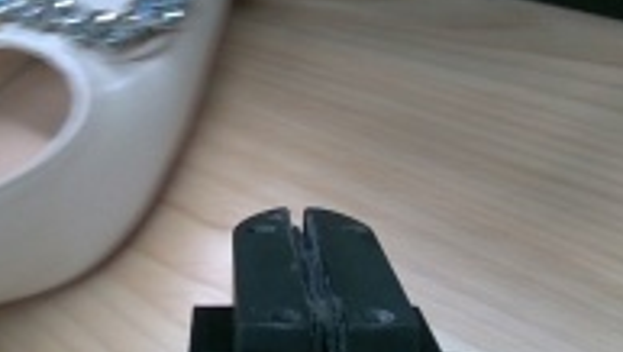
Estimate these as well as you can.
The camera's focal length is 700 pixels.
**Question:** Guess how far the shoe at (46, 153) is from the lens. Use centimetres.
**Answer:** around 15.1 centimetres

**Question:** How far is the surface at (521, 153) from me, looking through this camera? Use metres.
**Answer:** around 0.180 metres

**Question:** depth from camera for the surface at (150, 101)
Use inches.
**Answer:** around 6.9 inches

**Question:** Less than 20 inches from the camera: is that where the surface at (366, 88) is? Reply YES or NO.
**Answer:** YES

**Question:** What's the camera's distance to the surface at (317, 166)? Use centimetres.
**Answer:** around 18.9 centimetres

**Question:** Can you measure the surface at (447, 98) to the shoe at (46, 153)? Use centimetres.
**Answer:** around 10.5 centimetres

